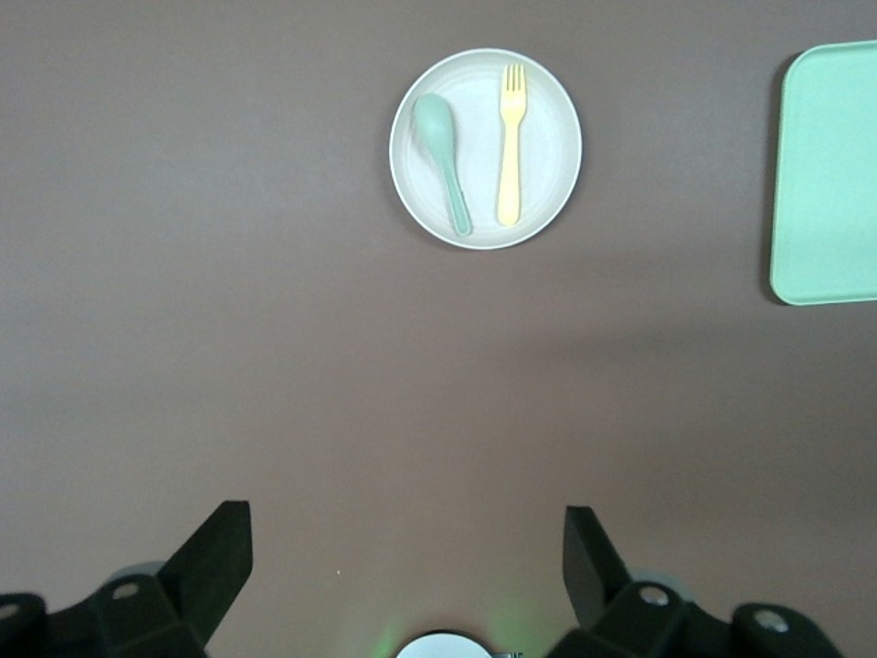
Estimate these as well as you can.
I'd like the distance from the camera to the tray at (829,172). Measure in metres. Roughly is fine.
0.56

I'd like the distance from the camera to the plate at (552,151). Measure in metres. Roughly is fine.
0.57

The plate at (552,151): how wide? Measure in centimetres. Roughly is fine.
20

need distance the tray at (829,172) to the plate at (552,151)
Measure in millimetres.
296

